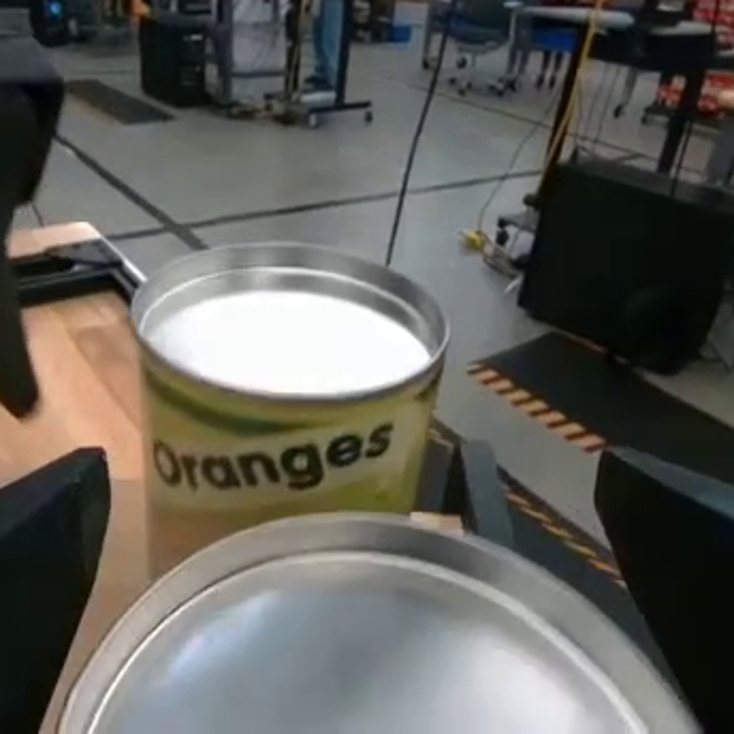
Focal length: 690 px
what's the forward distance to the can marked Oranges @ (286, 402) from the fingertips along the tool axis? about 16 millimetres
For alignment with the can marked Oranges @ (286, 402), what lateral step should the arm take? left by 12 millimetres
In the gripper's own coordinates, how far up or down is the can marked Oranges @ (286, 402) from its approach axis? up by 5 millimetres
